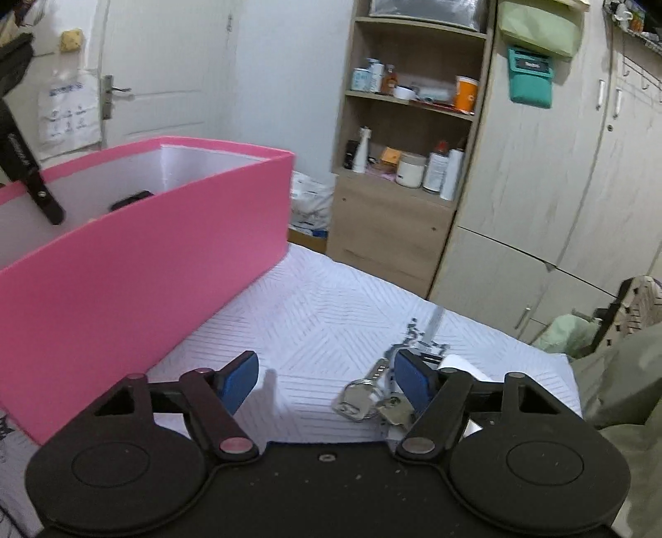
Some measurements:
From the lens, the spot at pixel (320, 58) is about 114 cm away.
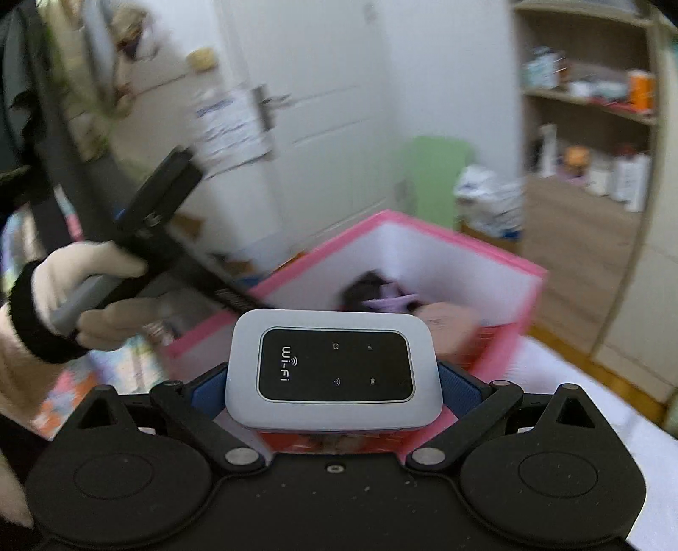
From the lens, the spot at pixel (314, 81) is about 118 cm away.
